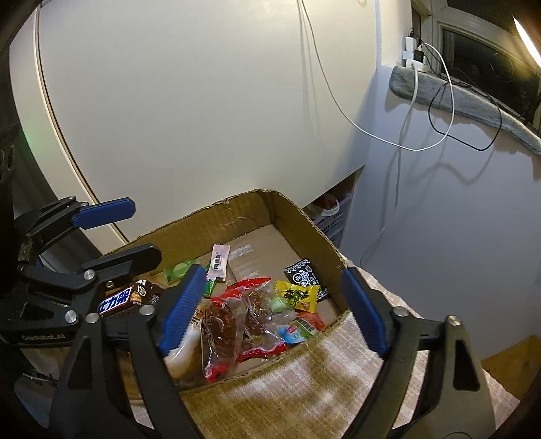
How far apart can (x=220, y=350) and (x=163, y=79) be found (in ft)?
0.875

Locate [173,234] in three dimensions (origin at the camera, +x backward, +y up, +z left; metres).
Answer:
(-0.222, -0.024, 0.115)

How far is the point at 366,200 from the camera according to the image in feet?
2.188

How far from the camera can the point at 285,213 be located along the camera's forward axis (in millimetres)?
239

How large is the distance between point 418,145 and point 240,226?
485 mm

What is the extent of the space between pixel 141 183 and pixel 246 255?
6.28 inches

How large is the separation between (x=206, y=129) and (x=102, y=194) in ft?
0.510

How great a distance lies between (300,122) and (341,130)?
0.144 metres

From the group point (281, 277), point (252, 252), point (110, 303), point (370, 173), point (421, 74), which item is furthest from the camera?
point (370, 173)

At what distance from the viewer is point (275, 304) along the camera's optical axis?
18.5 centimetres

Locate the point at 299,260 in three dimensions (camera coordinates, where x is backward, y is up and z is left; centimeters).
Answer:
(-23.7, -5.4, -3.2)

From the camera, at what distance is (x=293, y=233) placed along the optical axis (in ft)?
0.777

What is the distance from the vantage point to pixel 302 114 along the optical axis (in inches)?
13.04

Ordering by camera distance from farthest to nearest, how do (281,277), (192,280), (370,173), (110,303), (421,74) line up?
(370,173) > (421,74) > (281,277) > (110,303) > (192,280)

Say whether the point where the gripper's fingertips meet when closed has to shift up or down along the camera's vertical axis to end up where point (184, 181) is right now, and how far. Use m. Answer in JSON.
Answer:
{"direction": "up", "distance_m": 0.080}

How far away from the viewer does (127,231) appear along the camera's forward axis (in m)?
0.233

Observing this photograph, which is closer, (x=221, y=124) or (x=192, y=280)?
(x=192, y=280)

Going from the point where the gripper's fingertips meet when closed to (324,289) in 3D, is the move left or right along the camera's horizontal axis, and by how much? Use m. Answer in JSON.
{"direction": "right", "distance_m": 0.053}

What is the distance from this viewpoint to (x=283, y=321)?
6.84 inches

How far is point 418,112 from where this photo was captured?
0.367 metres

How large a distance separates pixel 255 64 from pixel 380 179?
510 mm

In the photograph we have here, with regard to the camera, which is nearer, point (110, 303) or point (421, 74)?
point (110, 303)

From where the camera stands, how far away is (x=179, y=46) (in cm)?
15.6

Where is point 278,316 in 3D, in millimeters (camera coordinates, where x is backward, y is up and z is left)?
(-178, -96, -6)

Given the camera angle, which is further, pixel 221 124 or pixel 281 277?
pixel 221 124

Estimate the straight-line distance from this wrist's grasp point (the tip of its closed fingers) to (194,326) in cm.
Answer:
9.7

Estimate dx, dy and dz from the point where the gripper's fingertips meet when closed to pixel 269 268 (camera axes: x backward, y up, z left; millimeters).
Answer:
(-102, -26, 4)
